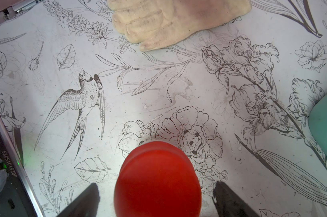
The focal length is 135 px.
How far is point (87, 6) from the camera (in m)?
0.26
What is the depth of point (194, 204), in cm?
9.6
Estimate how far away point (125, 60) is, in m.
0.25
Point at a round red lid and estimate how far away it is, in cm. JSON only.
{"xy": [156, 194], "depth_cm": 9.5}
